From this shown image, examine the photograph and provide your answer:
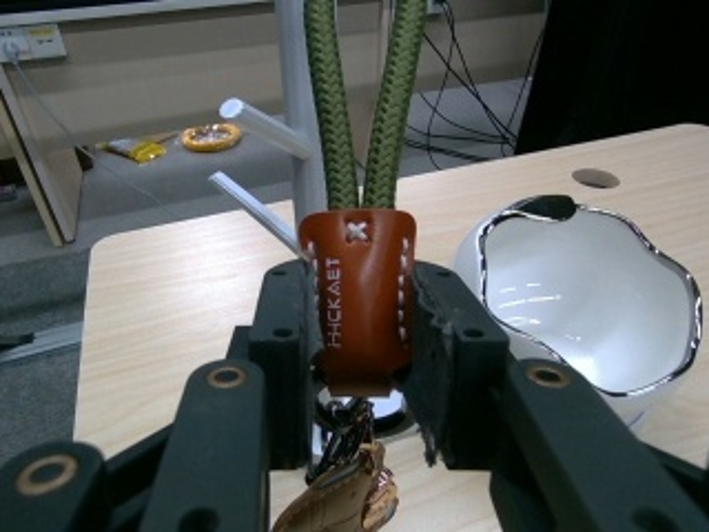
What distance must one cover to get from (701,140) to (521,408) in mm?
763

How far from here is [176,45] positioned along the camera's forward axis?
1.338 meters

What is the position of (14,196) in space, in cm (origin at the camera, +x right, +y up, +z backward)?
(-130.6, 26.8, -174.3)

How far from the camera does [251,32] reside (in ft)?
4.572

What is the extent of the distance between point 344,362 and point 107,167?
220.5cm

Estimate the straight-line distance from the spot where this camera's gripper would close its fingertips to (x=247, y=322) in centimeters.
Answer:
27.3

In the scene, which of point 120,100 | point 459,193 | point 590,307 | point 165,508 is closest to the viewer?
point 165,508

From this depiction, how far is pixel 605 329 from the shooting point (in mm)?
323

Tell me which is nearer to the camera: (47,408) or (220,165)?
(47,408)

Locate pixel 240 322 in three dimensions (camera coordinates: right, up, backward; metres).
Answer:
(-0.090, -0.044, -0.370)

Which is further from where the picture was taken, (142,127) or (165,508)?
(142,127)

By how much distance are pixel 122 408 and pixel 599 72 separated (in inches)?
56.79

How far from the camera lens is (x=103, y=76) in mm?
1307

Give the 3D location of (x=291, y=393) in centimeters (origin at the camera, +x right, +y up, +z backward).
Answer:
(-1.0, -2.0, -7.3)

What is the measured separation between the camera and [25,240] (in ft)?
5.020

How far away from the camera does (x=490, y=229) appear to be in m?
0.277

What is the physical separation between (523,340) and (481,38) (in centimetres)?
172.2

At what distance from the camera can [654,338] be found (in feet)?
0.950

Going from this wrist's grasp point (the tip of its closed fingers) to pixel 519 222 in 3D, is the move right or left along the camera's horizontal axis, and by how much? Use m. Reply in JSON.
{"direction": "right", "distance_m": 0.093}

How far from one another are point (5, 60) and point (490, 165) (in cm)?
129.3

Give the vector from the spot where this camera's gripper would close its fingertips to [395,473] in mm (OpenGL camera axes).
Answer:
(22, -110, -160)

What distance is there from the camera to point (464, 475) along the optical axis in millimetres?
278

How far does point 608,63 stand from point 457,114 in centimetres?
85.2

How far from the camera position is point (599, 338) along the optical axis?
1.065 feet

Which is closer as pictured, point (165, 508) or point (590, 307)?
point (165, 508)

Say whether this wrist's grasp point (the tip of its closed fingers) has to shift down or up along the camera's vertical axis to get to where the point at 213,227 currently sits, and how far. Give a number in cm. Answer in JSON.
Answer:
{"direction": "up", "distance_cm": 4.7}

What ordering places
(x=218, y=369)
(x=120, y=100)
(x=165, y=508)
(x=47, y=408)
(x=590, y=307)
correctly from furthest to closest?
(x=120, y=100)
(x=47, y=408)
(x=590, y=307)
(x=218, y=369)
(x=165, y=508)
